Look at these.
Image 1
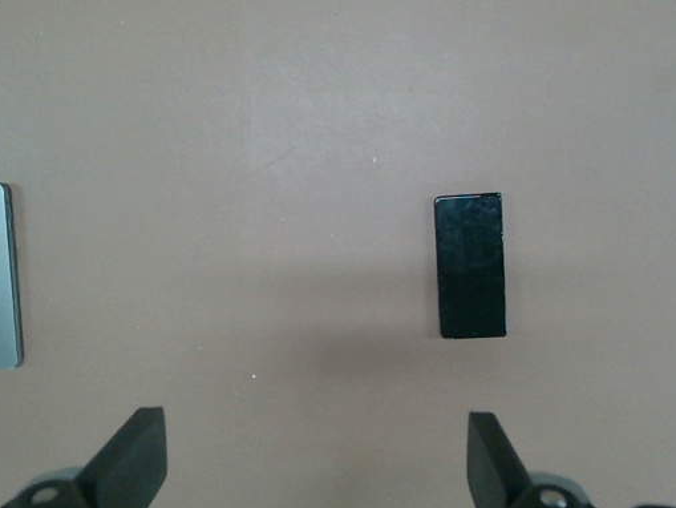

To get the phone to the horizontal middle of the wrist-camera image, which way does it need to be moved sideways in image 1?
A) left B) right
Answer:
A
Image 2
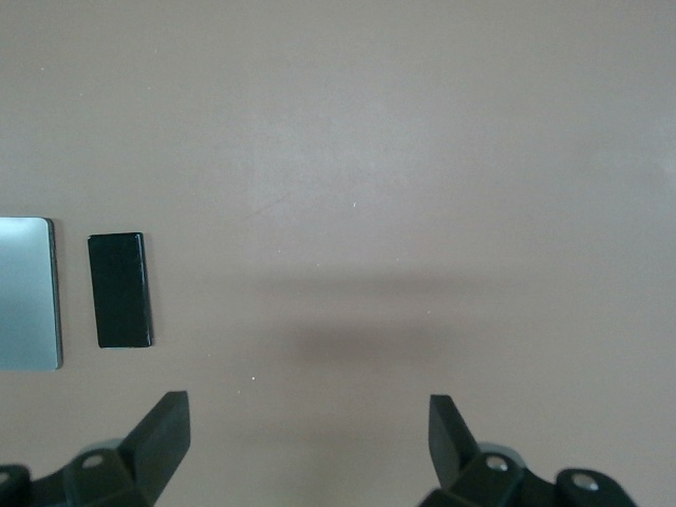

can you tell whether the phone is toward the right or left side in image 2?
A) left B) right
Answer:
A
